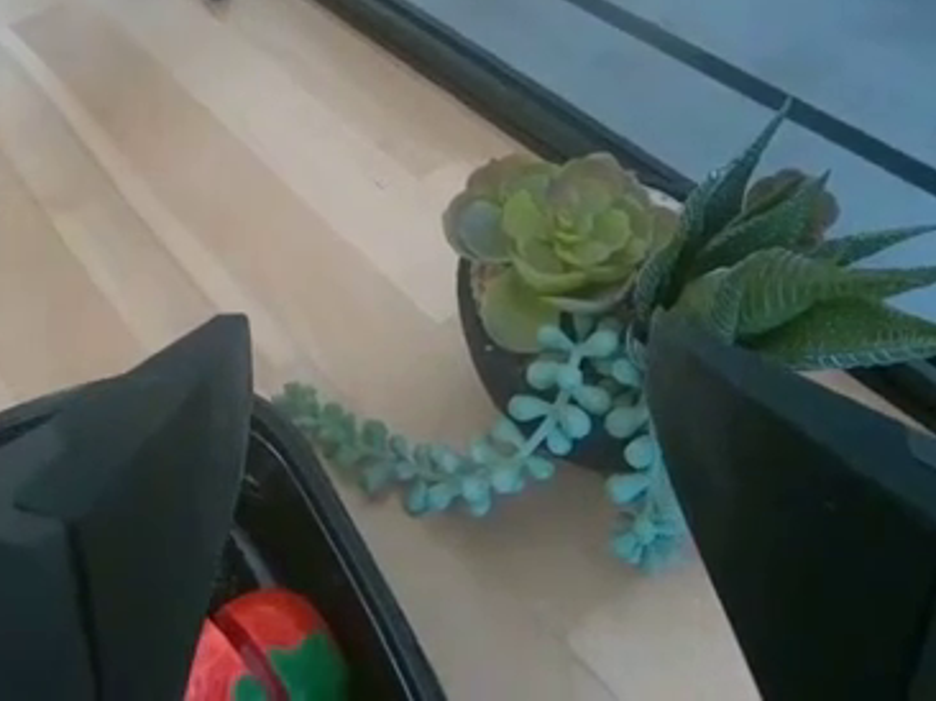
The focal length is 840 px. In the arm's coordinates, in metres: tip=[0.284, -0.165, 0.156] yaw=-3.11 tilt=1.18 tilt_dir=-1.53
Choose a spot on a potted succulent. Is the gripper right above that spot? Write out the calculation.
Potted succulent: at (586, 257)
Where the gripper would land: below the picture
Error right in the picture ≈ 0.048 m
Error up in the picture ≈ 0.104 m
Picture right, in the arm's axes = (cos(yaw), sin(yaw)) = (cos(-3.11), sin(-3.11)) = (-1.000, -0.032)
Picture up, in the arm's axes = (-sin(yaw), cos(yaw)) = (0.032, -1.000)
Move = error right * picture right + error up * picture up = 0.048 * (-1.000, -0.032) + 0.104 * (0.032, -1.000) = (-0.045, -0.106) m
Target = tip + move = (0.284, -0.165) + (-0.045, -0.106) = (0.239, -0.271) m
Length of the move = sqrt((-0.045)^2 + (-0.106)^2) = 0.115 m
Lined up (within 0.02 m)? 0.115 >= 0.02, so no
